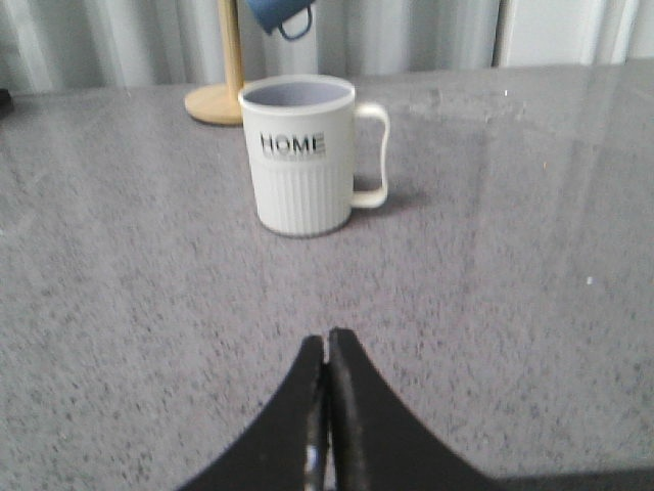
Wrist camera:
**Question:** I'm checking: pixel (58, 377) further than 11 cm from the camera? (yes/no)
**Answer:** Yes.

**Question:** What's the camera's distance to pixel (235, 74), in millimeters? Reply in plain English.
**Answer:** Measured from the camera, pixel (235, 74) is 560 mm away.

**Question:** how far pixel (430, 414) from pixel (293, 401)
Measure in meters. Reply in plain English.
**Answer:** Going straight from pixel (430, 414) to pixel (293, 401) covers 0.164 m.

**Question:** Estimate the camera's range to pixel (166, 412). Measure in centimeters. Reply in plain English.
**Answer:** The depth of pixel (166, 412) is 23.6 cm.

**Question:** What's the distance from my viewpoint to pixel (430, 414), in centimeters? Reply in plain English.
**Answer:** The camera is separated from pixel (430, 414) by 22.9 cm.

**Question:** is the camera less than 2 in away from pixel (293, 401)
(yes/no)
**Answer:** No.

